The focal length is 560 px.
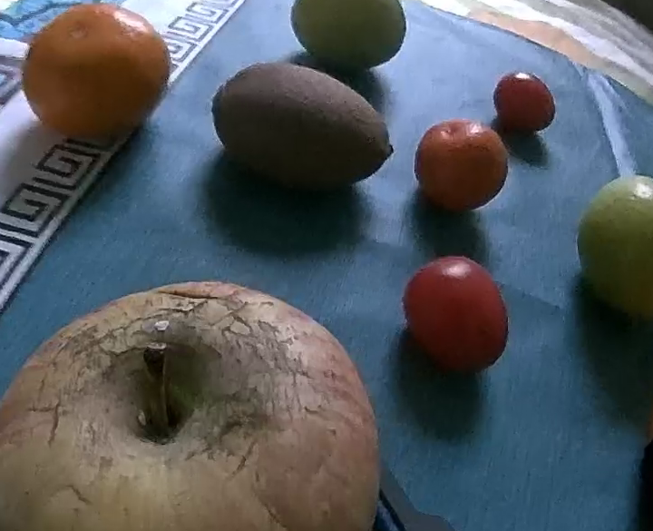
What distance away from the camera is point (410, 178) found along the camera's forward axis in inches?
8.84

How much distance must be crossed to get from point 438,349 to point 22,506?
0.122 m

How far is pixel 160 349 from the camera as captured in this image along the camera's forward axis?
8.2 centimetres

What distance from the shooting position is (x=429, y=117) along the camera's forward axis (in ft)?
0.850

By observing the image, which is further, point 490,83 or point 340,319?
point 490,83

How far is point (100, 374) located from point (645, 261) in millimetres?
181

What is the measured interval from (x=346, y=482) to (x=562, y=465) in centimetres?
11.1

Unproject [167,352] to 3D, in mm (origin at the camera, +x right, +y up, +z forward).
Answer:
(-24, -13, 83)

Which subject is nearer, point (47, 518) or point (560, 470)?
point (47, 518)

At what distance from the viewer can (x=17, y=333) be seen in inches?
5.61

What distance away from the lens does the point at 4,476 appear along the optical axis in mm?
68

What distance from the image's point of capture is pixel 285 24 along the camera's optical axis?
0.971 ft

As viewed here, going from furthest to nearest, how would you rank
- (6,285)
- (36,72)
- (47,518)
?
(36,72) → (6,285) → (47,518)

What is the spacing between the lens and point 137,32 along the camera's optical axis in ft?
0.607

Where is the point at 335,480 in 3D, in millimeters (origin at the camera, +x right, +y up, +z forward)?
(2, -30, 75)

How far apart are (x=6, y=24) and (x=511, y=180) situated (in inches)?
10.63

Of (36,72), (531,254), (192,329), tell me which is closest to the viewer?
(192,329)

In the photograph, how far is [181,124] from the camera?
8.56 inches

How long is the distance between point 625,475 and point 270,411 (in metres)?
0.145

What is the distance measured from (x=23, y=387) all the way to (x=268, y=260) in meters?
0.108

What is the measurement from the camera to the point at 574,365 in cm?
18.2

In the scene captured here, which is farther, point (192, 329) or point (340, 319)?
point (340, 319)

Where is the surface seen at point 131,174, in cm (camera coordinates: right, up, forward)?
(-7.0, 3.4, 19.3)
